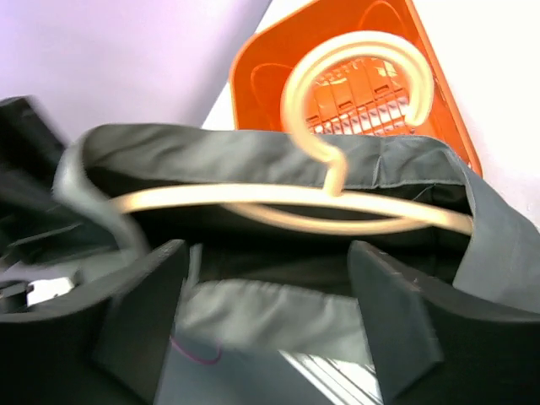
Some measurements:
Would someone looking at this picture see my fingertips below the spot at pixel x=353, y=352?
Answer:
No.
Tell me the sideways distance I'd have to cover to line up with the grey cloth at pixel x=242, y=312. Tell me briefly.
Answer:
Should be 1.3 centimetres left.
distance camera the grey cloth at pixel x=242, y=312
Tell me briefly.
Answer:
It's about 20.1 centimetres away.
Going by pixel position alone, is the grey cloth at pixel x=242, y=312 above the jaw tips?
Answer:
No.
